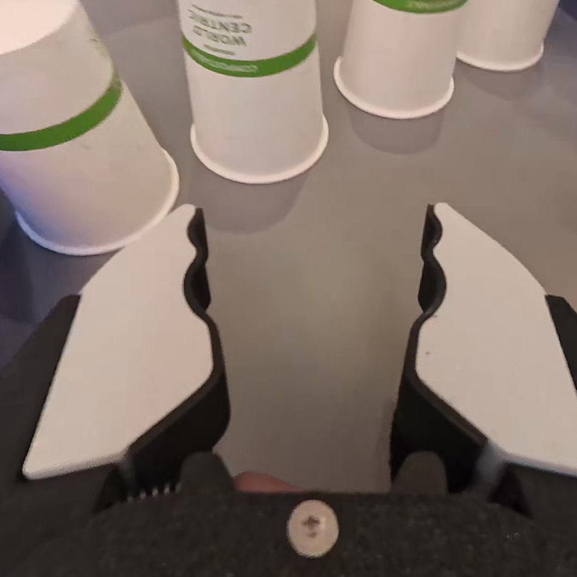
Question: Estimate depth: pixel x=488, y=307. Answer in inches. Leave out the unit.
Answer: 3.3

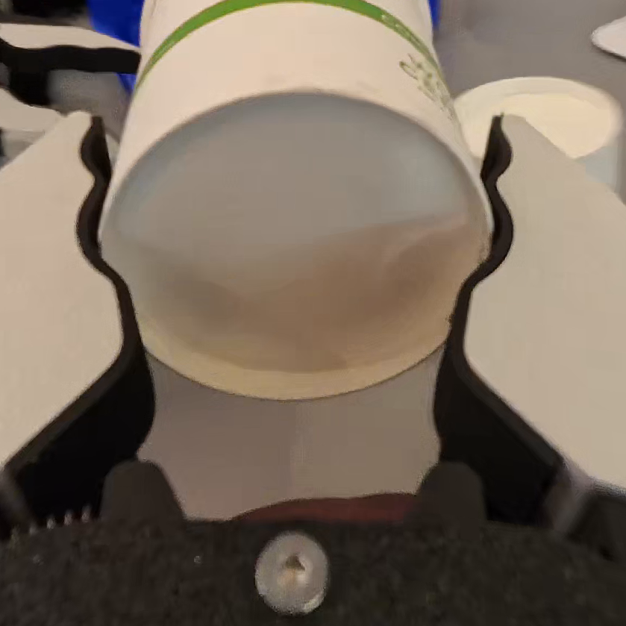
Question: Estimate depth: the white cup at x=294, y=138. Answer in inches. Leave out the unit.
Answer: 3.3

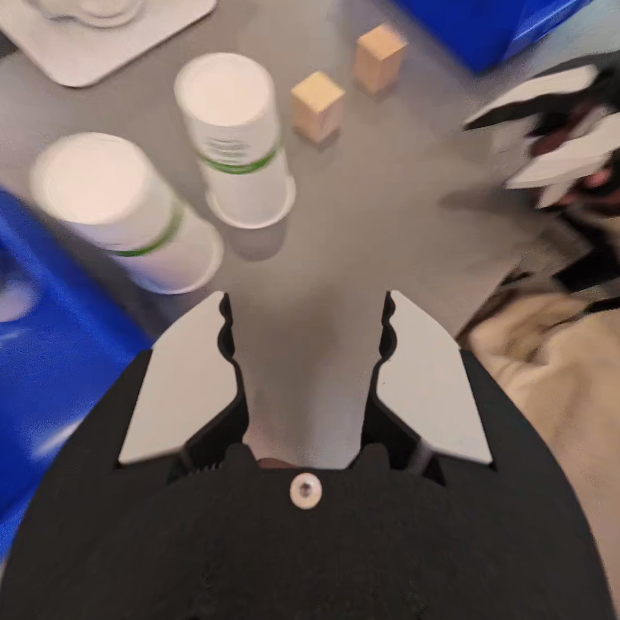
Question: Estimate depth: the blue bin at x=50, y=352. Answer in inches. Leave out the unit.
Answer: 9.3

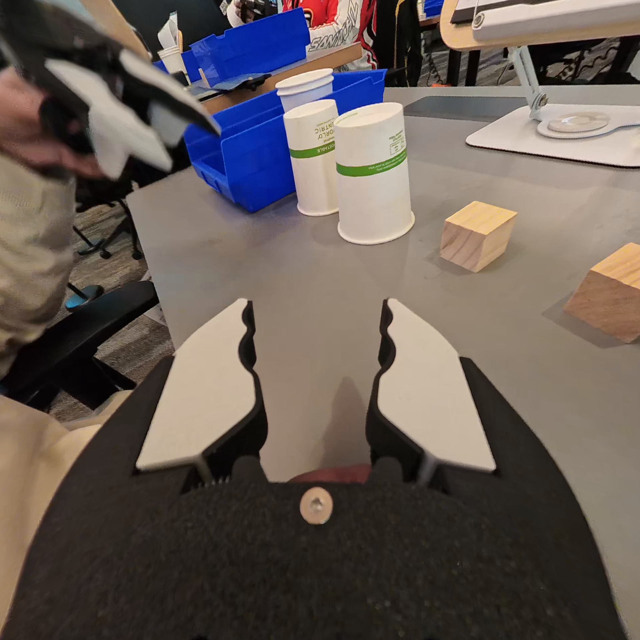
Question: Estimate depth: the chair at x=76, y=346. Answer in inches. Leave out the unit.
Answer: 13.8

